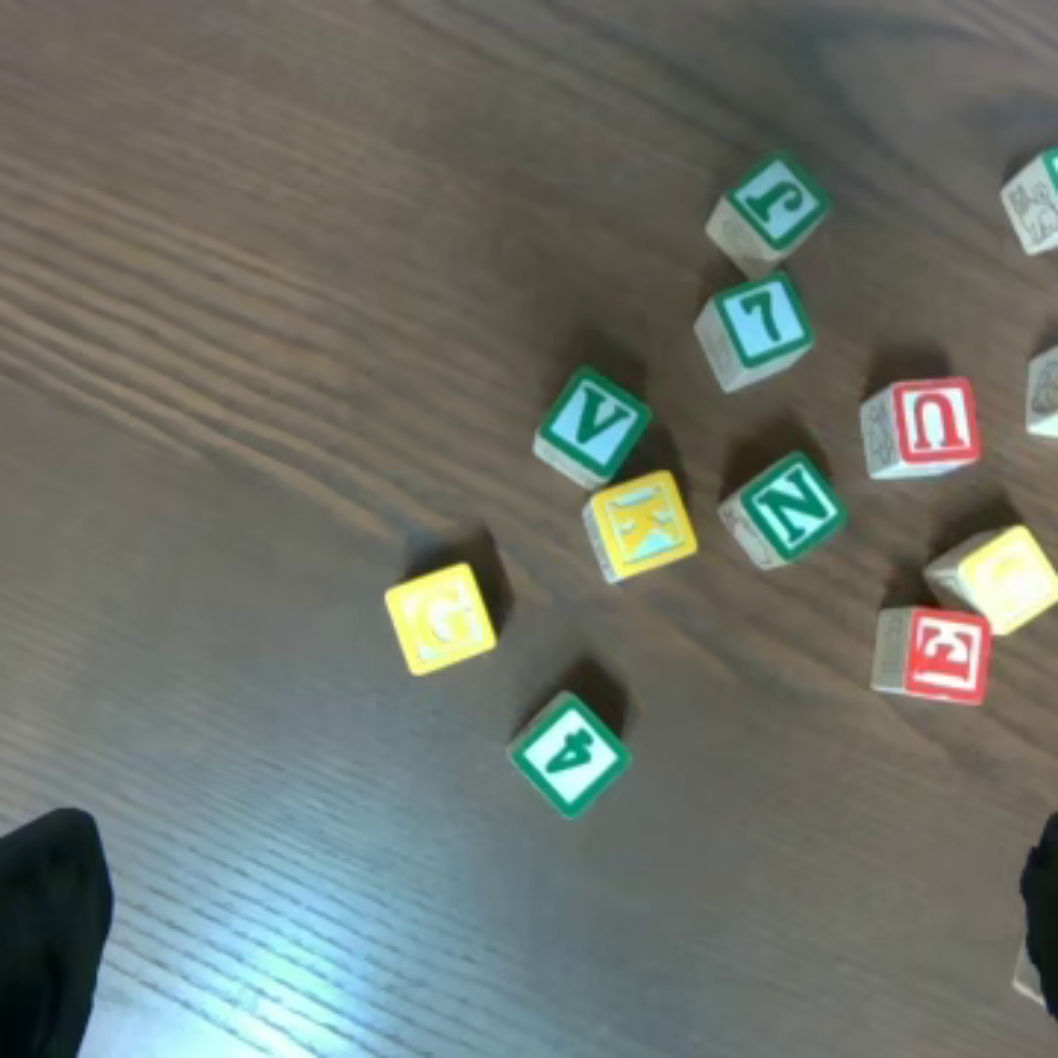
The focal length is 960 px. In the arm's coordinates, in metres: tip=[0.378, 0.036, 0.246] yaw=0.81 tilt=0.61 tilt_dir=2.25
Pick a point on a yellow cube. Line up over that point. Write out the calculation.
Yellow cube: pixel (439, 612)
Where the gripper would land: (487, 727)
Error right in the image ≈ -0.017 m
Error up in the image ≈ 0.039 m
Image right, in the arm's axes = (cos(yaw), sin(yaw)) = (cos(0.81), sin(0.81)) = (0.689, 0.724)
Image up, in the arm's axes = (-sin(yaw), cos(yaw)) = (-0.724, 0.689)
Move = error right × image right + error up × image up = -0.017 × (0.689, 0.724) + 0.039 × (-0.724, 0.689) = (-0.040, 0.015) m
Target = tip + move = (0.378, 0.036) + (-0.040, 0.015) = (0.338, 0.051) m
Distance to move = √((-0.040)² + 0.015²) = 0.043 m
Lined up to begin with (within 0.02 m)? 0.043 ≥ 0.02, so no
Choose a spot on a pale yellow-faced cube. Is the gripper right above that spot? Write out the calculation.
Pale yellow-faced cube: pixel (994, 574)
Where the gripper would land: (487, 727)
Error right in the image ≈ 0.175 m
Error up in the image ≈ 0.055 m
Image right, in the arm's axes = (cos(yaw), sin(yaw)) = (cos(0.81), sin(0.81)) = (0.689, 0.724)
Image up, in the arm's axes = (-sin(yaw), cos(yaw)) = (-0.724, 0.689)
Move = error right × image right + error up × image up = 0.175 × (0.689, 0.724) + 0.055 × (-0.724, 0.689) = (0.081, 0.165) m
Target = tip + move = (0.378, 0.036) + (0.081, 0.165) = (0.459, 0.201) m
Distance to move = √(0.081² + 0.165²) = 0.184 m
Lined up (within 0.02 m)? 0.184 ≥ 0.02, so no
